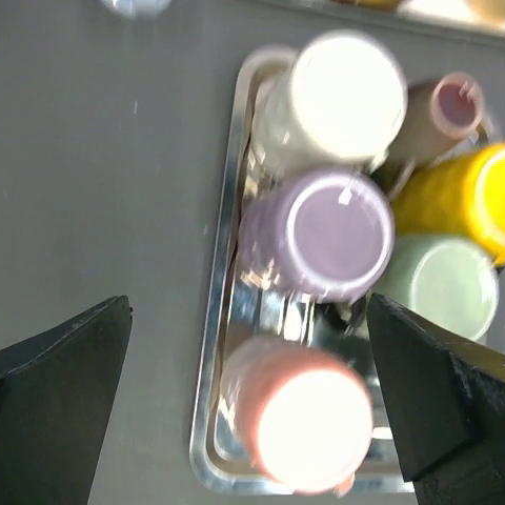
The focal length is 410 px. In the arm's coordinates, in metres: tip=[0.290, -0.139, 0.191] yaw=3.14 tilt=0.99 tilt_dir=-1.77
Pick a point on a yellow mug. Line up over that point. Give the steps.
Yellow mug: at (489, 195)
Where the gripper would land: (185, 298)
Error right in the picture ~ 0.200 m
Error up in the picture ~ 0.071 m
Picture right, in the arm's axes = (cos(yaw), sin(yaw)) = (cos(3.14), sin(3.14)) = (-1.000, 0.002)
Picture up, in the arm's axes = (-sin(yaw), cos(yaw)) = (-0.002, -1.000)
Move = error right * picture right + error up * picture up = 0.200 * (-1.000, 0.002) + 0.071 * (-0.002, -1.000) = (-0.200, -0.071) m
Target = tip + move = (0.290, -0.139) + (-0.200, -0.071) = (0.090, -0.210) m
Distance to move = sqrt((-0.200)**2 + (-0.071)**2) = 0.212 m
Lined up before the move (within 0.02 m)? 0.212 >= 0.02, so no
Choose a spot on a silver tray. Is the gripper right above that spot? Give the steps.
Silver tray: at (447, 18)
Where the gripper would land: (185, 298)
Error right in the picture ~ 0.238 m
Error up in the picture ~ 0.257 m
Picture right, in the arm's axes = (cos(yaw), sin(yaw)) = (cos(3.14), sin(3.14)) = (-1.000, 0.002)
Picture up, in the arm's axes = (-sin(yaw), cos(yaw)) = (-0.002, -1.000)
Move = error right * picture right + error up * picture up = 0.238 * (-1.000, 0.002) + 0.257 * (-0.002, -1.000) = (-0.239, -0.257) m
Target = tip + move = (0.290, -0.139) + (-0.239, -0.257) = (0.051, -0.396) m
Distance to move = sqrt((-0.239)**2 + (-0.257)**2) = 0.351 m
Lined up (within 0.02 m)? 0.351 >= 0.02, so no
